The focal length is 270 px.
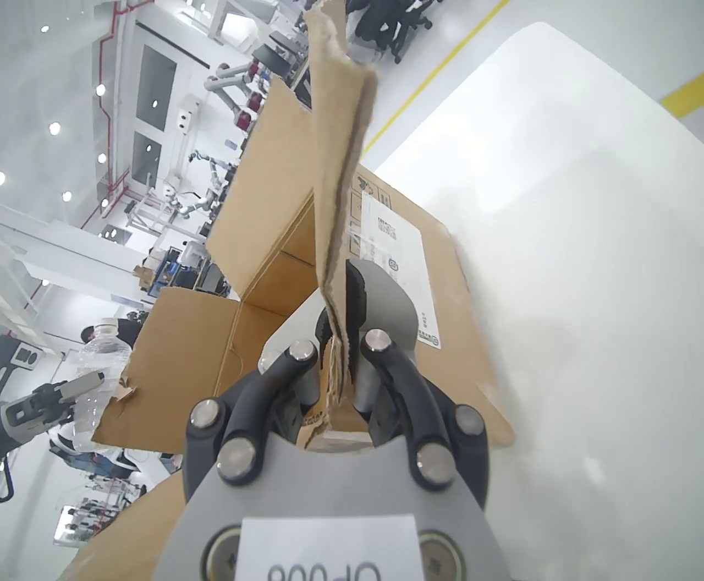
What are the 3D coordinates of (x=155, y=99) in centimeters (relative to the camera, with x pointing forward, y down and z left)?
(442.7, -327.2, 319.7)

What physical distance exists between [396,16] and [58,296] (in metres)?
6.426

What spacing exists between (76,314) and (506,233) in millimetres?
6446

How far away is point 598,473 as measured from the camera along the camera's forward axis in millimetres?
146

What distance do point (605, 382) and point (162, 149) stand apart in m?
6.539

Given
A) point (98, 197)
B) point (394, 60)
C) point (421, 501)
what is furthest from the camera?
point (98, 197)

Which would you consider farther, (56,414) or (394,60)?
(394,60)

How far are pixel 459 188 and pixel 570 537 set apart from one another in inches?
13.31

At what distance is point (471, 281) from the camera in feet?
0.894

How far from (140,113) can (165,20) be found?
1.611 meters

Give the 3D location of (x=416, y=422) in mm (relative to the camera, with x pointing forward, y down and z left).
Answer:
(68, 36, -20)

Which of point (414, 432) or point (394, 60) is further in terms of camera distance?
point (394, 60)

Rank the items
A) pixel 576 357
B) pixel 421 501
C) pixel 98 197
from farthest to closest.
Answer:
pixel 98 197 > pixel 576 357 > pixel 421 501

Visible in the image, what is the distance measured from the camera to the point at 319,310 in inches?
4.27

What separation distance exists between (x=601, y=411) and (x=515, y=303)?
98 millimetres

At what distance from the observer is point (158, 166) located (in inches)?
201.44

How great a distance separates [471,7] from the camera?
1533 mm

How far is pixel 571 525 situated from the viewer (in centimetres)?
14.6

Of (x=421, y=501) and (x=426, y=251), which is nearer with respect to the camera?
(x=421, y=501)

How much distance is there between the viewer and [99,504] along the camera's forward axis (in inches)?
144.30

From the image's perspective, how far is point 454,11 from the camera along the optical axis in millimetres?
1686

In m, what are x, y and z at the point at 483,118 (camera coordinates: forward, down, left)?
(0.337, -0.224, -0.195)

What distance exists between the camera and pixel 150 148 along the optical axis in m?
4.938
